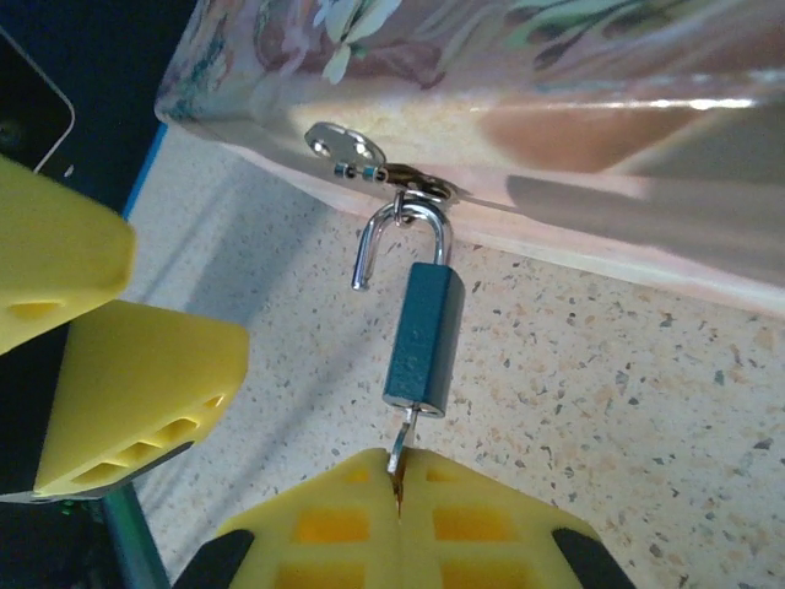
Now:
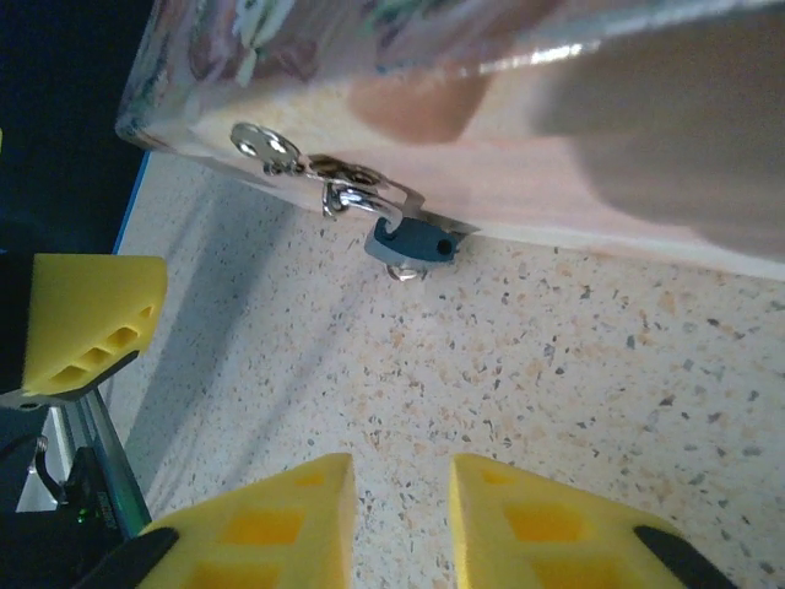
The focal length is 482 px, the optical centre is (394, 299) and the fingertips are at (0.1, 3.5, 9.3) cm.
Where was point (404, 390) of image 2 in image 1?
[447, 406]
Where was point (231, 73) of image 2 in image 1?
[314, 67]
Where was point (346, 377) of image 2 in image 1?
[380, 386]
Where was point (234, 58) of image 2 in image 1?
[317, 51]
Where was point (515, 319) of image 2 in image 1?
[582, 342]
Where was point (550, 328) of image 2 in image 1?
[623, 354]
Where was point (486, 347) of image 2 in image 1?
[547, 369]
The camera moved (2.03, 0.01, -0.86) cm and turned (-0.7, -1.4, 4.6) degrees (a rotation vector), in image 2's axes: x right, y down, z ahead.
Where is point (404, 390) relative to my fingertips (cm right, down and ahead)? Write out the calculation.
Same point in image 1: (447, 406)
Lens distortion: small
Corrected for the turn = (447, 406) rotated by (0.7, 1.4, -4.6) degrees = (467, 395)
Shift in x = 467 − 404 = 63 px
Pixels from centre = 467 − 394 = 73 px
Depth = (focal length × move right − pixels from centre × move ahead) / shift = (482 × 2.03 − 73 × (-0.86)) / 63 = (978.46 − (-62.78)) / 63 = 1041.24 / 63 = 16.5 cm
Right of the camera = (x − centre x) × depth / focal length = (404 − 394) × 16.5 / 482 = 0.3 cm
Down from the camera = (y − centre y) × depth / focal length = (390 − 299) × 16.5 / 482 = 3.1 cm
Offset = (right, down, depth) − fingertips = (0.3, 3.1, 16.5) − (0.1, 3.5, 9.3) = (0.2, -0.4, 7.2) cm
Is that point where the fingertips would close? no
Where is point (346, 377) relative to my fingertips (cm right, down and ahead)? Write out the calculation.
Same point in image 1: (380, 386)
Lens distortion: small
Corrected for the turn = (380, 386) rotated by (0.7, 1.4, -4.6) degrees = (399, 380)
Shift in x = 399 − 346 = 53 px
Pixels from centre = 399 − 394 = 5 px
Depth = (focal length × move right − pixels from centre × move ahead) / shift = (482 × 2.03 − 5 × (-0.86)) / 53 = (978.46 − (-4.3)) / 53 = 982.76 / 53 = 18.5 cm
Right of the camera = (x − centre x) × depth / focal length = (346 − 394) × 18.5 / 482 = -1.8 cm
Down from the camera = (y − centre y) × depth / focal length = (377 − 299) × 18.5 / 482 = 3.0 cm
Offset = (right, down, depth) − fingertips = (-1.8, 3.0, 18.5) − (0.1, 3.5, 9.3) = (-1.9, -0.5, 9.2) cm
Is that point where the fingertips would close? no
